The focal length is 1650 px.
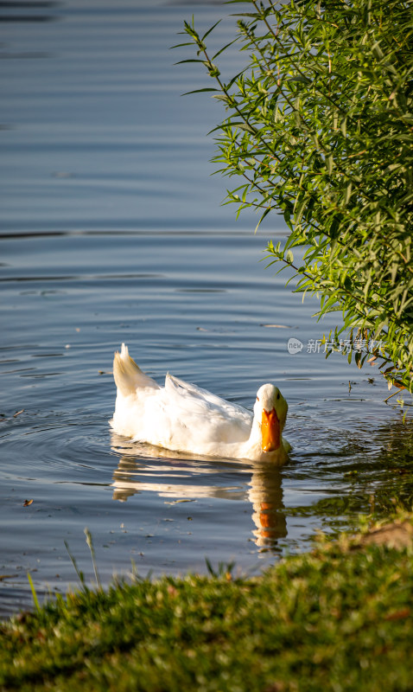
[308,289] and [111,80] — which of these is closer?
[308,289]

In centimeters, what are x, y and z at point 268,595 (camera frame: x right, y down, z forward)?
(30, 123, 813)

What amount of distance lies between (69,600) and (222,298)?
15442 mm

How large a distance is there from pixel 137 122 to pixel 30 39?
27011 millimetres

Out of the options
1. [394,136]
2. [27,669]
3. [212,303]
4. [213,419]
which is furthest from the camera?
[212,303]

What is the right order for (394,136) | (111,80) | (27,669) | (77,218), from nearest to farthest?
(27,669)
(394,136)
(77,218)
(111,80)

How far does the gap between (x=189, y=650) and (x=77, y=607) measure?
63.3 inches

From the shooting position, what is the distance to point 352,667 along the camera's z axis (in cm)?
677

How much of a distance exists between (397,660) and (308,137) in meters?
5.83

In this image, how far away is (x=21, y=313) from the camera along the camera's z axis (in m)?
23.6

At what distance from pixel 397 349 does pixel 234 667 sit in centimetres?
638

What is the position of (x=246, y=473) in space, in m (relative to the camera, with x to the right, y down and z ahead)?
(0.36, 1.13, 14.69)

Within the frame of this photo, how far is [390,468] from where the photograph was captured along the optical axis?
1432cm

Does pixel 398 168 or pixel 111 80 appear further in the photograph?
pixel 111 80

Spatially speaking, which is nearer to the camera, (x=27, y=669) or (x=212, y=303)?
(x=27, y=669)

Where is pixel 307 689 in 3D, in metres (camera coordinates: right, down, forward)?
(0.40, 1.37, 6.61)

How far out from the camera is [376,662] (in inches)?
266

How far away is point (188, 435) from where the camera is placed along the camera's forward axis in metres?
15.5

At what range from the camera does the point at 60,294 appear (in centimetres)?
2500

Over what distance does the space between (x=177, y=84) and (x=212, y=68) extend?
135ft

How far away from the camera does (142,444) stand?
16297mm

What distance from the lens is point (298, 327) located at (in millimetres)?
22125

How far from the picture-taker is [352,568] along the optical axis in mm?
8320
